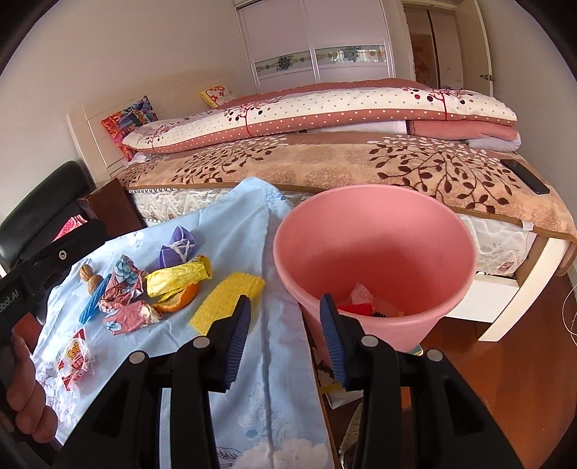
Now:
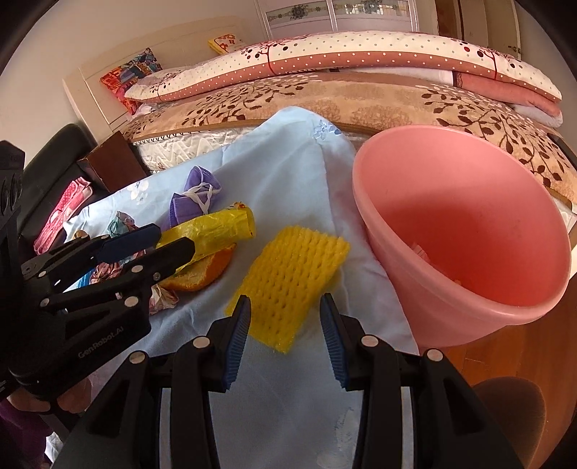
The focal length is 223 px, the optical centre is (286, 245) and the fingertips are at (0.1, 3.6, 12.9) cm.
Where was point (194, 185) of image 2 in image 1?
[176, 240]
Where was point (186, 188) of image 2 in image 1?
[171, 242]
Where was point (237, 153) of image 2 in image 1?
[210, 216]
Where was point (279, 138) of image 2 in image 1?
[240, 204]
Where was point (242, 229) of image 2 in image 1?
[203, 275]
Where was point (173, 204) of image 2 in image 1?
[162, 253]
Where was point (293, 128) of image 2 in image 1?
[251, 195]
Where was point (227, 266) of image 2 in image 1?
[194, 296]
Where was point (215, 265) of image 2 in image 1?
[187, 294]
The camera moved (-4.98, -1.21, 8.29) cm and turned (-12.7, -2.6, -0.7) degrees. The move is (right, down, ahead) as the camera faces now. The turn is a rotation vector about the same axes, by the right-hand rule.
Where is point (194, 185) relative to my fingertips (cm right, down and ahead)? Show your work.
In image 1: (176, 240)
Lens distortion: small
Without the rotation = (176, 240) rotated by (12.7, 2.6, 0.7) degrees = (186, 189)
Parallax in x = 186 - 194 = -8 px, too small to triangulate
Depth by eye ≈ 21.2 cm
Right of the camera ≈ -9.6 cm
Down from the camera ≈ -6.2 cm
From the fingertips = (right, down, depth) - fingertips = (-9.6, -6.2, 21.2) - (0.1, 3.6, 12.9) = (-9.7, -9.8, 8.3) cm
Would the fingertips close on that exact spot? no
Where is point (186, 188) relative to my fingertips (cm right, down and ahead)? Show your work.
In image 1: (171, 242)
Lens distortion: small
Without the rotation = (171, 242) rotated by (12.7, 2.6, 0.7) degrees = (181, 191)
Parallax in x = 181 - 186 = -5 px, too small to triangulate
Depth by eye ≈ 21.1 cm
Right of the camera ≈ -10.5 cm
Down from the camera ≈ -6.0 cm
From the fingertips = (right, down, depth) - fingertips = (-10.5, -6.0, 21.1) - (0.1, 3.6, 12.9) = (-10.6, -9.6, 8.2) cm
Would the fingertips close on that exact spot? no
